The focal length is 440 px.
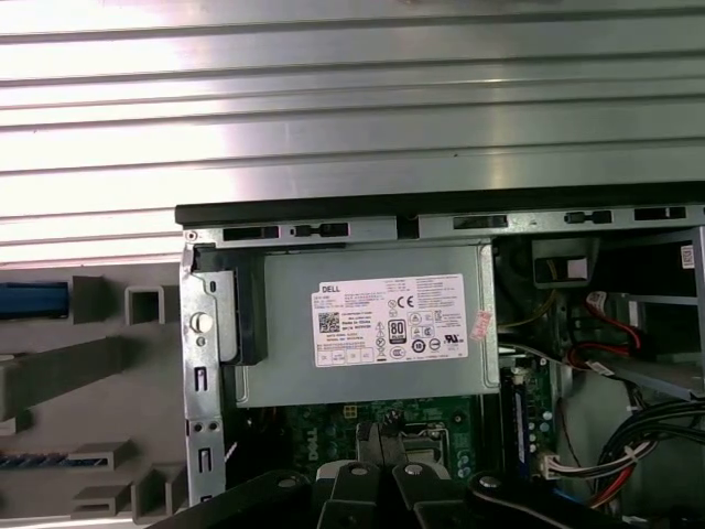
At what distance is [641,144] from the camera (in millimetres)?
386

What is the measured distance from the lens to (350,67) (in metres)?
0.383

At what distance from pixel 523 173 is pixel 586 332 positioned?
14.5 centimetres

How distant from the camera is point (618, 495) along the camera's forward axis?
313mm

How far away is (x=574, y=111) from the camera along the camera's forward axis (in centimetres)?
38.6

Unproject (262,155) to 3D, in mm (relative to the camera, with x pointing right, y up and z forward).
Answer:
(-78, 99, 380)

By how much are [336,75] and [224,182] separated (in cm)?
13.6

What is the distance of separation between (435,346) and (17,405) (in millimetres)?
232

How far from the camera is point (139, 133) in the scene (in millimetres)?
378

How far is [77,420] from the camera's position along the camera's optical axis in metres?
0.363

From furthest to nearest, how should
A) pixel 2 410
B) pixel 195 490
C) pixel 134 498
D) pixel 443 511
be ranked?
1. pixel 134 498
2. pixel 2 410
3. pixel 195 490
4. pixel 443 511

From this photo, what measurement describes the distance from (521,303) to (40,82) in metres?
0.461

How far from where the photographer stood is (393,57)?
38.4 cm

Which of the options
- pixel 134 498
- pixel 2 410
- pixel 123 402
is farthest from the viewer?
pixel 123 402

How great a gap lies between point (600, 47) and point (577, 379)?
0.296 meters

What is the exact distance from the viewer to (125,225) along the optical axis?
37.5cm

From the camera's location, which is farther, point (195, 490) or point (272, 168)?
point (272, 168)

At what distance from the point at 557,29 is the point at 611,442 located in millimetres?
352

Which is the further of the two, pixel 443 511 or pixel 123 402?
pixel 123 402

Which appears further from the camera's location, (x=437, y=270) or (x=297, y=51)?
(x=297, y=51)

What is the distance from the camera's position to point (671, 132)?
387 millimetres

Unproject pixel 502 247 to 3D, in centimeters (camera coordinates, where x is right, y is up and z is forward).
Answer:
(12.9, 1.9, 37.3)

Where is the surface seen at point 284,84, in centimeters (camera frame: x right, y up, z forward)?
(-6.0, 16.3, 38.2)
